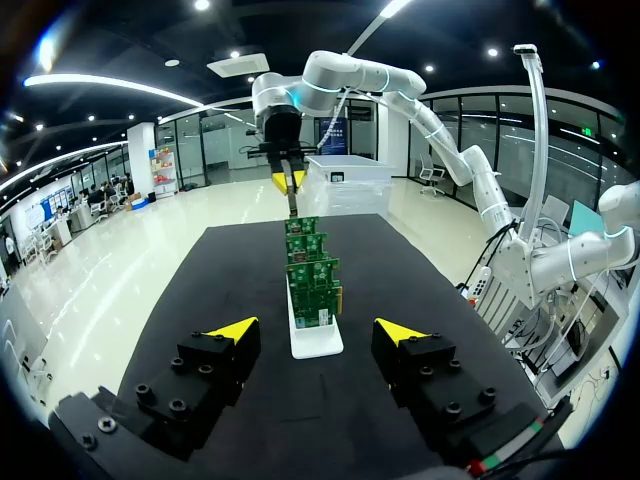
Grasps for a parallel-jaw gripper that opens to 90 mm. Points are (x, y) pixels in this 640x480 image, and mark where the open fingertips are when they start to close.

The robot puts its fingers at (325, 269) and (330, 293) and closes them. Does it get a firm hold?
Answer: Yes

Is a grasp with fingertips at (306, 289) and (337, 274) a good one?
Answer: No

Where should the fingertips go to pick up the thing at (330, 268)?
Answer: [[283, 285], [342, 279]]

